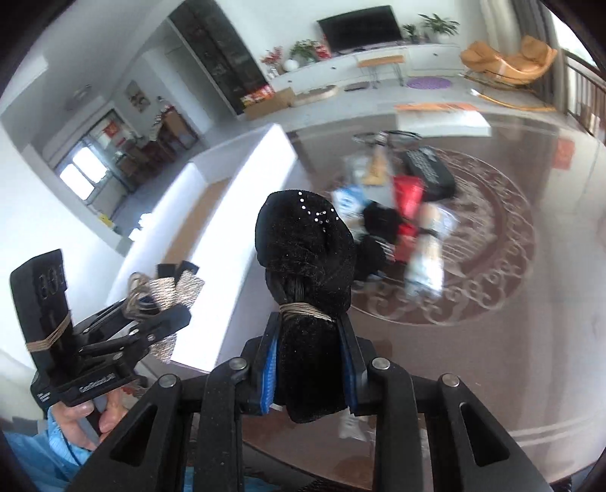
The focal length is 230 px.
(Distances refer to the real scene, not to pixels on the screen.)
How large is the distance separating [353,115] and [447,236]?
1.88 metres

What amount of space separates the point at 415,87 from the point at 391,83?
0.38m

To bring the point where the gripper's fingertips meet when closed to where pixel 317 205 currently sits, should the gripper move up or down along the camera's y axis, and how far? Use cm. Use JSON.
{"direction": "up", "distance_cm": 6.8}

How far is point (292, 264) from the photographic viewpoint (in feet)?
0.39

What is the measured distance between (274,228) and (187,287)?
110 millimetres

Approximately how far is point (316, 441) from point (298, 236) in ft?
0.70

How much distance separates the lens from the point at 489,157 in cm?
28.9

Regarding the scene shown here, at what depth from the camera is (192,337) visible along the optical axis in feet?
0.86

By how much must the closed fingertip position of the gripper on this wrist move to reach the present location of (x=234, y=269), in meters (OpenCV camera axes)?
(-0.108, -0.022, 0.204)

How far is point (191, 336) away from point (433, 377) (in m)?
0.28

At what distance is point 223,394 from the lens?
0.205 feet

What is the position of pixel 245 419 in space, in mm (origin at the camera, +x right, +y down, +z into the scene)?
(-75, 197, 231)

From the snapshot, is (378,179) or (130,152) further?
(130,152)

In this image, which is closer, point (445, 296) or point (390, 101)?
point (445, 296)

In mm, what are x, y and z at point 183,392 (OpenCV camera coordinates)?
(-44, 48, 65)

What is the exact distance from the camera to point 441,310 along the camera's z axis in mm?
217

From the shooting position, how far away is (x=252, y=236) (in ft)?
1.21

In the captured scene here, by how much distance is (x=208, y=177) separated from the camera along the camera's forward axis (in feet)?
1.94

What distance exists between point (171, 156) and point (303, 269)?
14.977 feet

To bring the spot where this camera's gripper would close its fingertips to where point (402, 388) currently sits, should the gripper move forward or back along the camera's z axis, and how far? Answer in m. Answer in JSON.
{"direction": "back", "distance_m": 0.066}

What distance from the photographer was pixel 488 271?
0.21 m

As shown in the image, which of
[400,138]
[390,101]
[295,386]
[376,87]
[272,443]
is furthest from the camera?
[376,87]

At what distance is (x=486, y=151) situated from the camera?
0.30 meters

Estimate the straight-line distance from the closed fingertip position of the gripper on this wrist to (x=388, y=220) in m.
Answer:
0.16

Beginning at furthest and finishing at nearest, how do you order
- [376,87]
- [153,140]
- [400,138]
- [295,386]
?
[153,140] > [376,87] > [400,138] > [295,386]

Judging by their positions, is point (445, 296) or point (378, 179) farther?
point (378, 179)

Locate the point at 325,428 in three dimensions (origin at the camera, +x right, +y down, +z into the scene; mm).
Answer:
(19, 177, 196)
